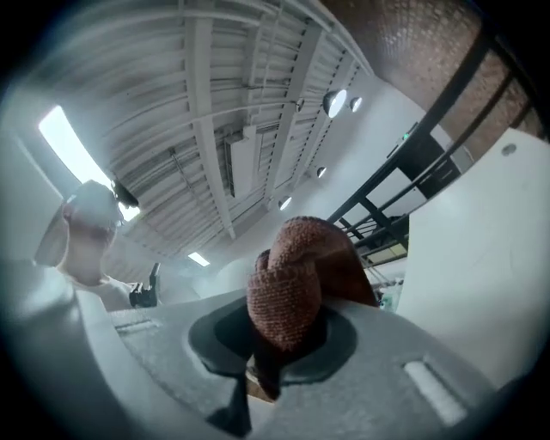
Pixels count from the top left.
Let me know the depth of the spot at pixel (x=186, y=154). 1551 mm
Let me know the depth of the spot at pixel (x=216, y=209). 3116 mm
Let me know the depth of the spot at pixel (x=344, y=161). 4741 mm
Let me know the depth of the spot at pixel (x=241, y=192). 2949 mm
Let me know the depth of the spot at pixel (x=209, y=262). 3412 mm
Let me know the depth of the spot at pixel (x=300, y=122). 3035 mm
